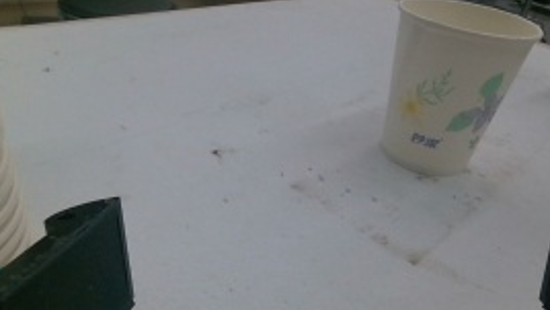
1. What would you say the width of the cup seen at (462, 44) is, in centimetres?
5.7 centimetres
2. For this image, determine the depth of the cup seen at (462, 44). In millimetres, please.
I'd say 206 millimetres.
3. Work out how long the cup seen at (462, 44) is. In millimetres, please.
Around 97 millimetres, longest side.
